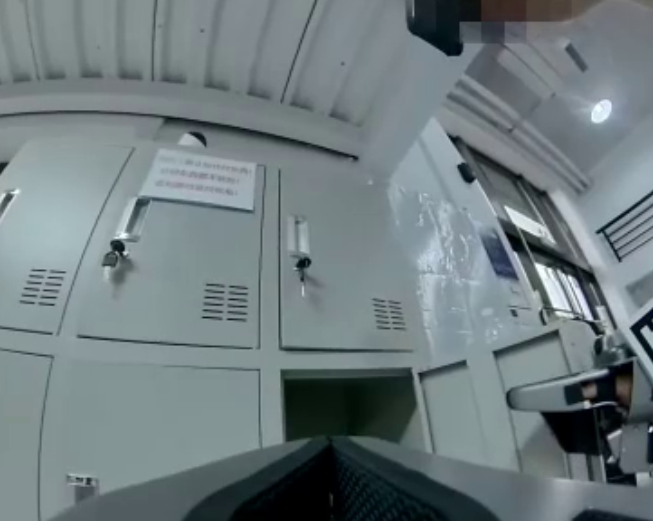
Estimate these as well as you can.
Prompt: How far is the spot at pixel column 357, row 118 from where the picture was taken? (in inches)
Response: 64.9 in

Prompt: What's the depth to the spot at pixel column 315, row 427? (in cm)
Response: 68.4 cm

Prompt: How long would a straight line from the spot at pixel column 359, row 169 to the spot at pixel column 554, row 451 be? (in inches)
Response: 63.1 in

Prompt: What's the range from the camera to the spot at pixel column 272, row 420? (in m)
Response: 0.321 m

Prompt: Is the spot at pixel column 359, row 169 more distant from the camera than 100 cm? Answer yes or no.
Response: yes

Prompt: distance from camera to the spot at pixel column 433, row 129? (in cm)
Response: 266.6 cm

